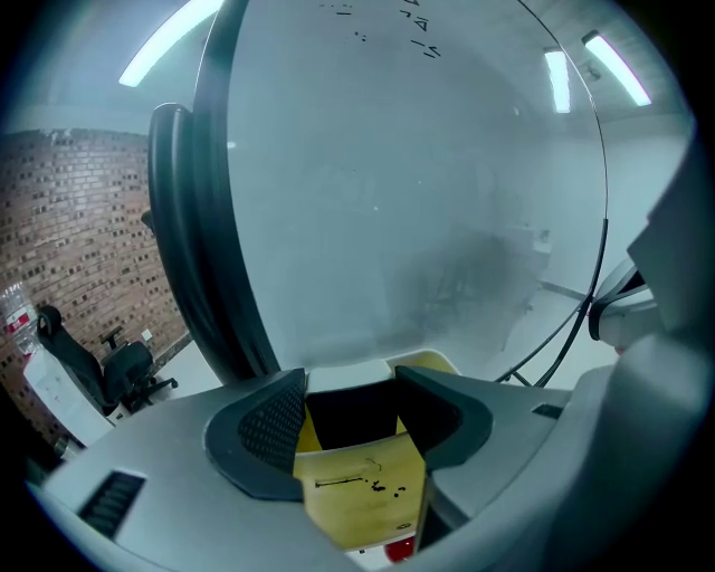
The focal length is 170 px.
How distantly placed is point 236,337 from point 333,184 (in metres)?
0.10

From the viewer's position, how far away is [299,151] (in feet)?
0.21

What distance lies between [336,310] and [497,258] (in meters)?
0.13

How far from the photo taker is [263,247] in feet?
0.25

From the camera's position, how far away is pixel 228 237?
0.228ft

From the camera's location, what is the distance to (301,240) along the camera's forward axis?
0.08 meters

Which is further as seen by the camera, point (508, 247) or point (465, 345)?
point (465, 345)

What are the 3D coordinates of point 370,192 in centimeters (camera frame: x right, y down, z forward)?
(0.7, -4.6, 7.8)

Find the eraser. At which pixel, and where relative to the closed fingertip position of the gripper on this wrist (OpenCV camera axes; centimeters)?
(348, 415), offset (-1.2, 2.2, -2.8)

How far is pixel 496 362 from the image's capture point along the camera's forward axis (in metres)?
0.17

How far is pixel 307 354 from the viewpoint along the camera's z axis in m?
0.10

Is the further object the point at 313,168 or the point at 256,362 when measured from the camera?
the point at 256,362

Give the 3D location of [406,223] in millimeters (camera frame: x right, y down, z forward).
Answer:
(28, -33, 87)

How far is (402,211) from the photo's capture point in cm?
8.5

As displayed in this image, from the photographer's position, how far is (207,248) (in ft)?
0.21

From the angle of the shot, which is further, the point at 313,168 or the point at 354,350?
the point at 354,350

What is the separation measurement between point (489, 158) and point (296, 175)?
12.7 cm

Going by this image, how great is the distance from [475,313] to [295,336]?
142 mm
